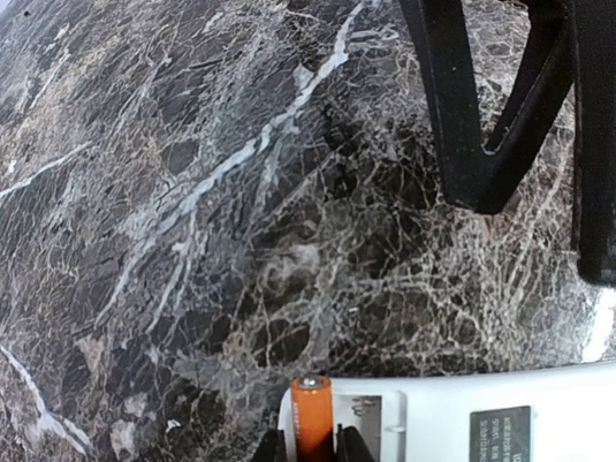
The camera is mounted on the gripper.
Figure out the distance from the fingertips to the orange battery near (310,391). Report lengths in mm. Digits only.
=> 18
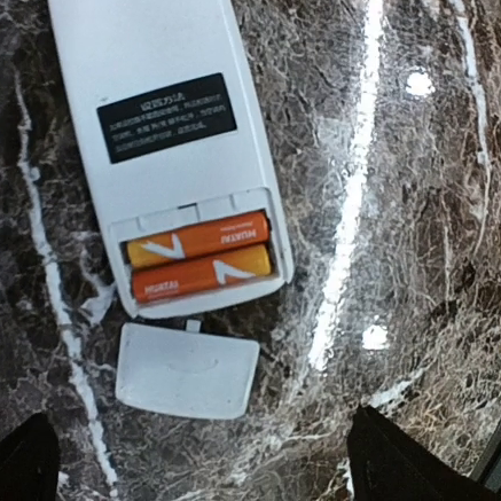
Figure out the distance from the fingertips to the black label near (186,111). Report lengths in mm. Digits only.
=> 87
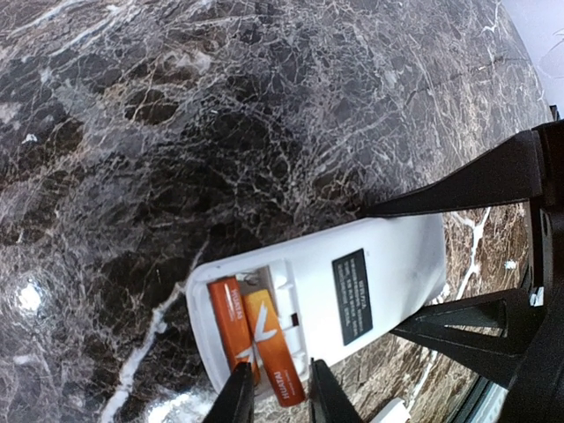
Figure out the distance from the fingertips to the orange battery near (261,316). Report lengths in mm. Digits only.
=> 21
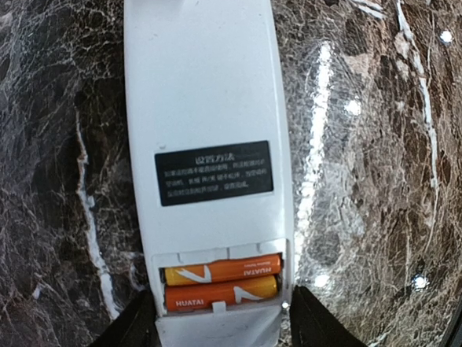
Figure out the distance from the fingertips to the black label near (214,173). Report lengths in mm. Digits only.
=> 50
